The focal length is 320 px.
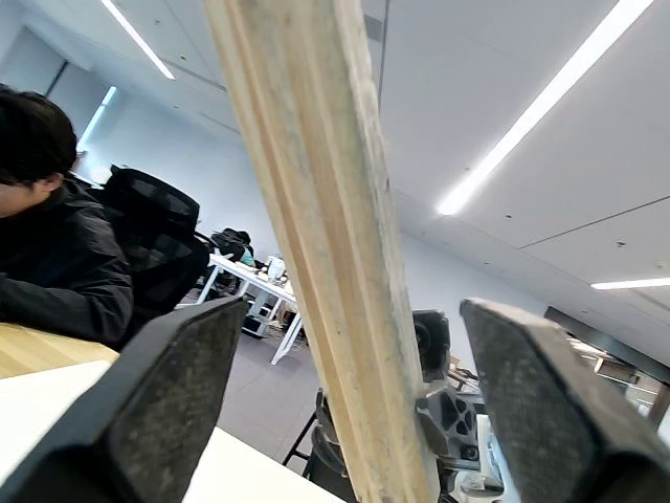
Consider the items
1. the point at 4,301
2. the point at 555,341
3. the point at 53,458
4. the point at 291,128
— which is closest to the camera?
the point at 53,458

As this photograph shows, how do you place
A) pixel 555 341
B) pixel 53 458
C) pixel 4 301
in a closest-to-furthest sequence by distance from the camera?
pixel 53 458 < pixel 555 341 < pixel 4 301

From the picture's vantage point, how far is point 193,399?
6.7cm

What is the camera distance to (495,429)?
3.07 inches

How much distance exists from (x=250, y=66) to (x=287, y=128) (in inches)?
0.66

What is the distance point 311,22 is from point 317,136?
0.026m

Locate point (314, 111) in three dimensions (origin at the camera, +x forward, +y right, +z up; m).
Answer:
(0.086, -0.008, 0.044)

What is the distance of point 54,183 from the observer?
682mm

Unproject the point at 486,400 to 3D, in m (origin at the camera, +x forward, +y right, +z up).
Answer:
(0.082, 0.037, -0.032)

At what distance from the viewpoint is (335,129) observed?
9.2cm

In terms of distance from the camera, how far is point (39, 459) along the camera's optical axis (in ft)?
0.138

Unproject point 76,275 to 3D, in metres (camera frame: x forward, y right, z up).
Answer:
(0.683, -0.575, 0.000)

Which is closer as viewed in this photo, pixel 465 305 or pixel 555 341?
pixel 555 341

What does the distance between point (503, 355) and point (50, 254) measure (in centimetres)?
90.5

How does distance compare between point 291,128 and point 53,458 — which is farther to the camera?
point 291,128

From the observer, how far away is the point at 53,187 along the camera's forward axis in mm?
686

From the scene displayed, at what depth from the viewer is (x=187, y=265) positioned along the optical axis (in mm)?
1101

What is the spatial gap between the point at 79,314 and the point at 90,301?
1.46 inches

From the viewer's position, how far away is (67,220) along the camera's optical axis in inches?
28.02

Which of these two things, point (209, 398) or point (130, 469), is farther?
point (209, 398)

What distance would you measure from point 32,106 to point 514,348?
3.116ft

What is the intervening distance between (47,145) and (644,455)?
932mm

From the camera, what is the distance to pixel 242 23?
2.98 inches
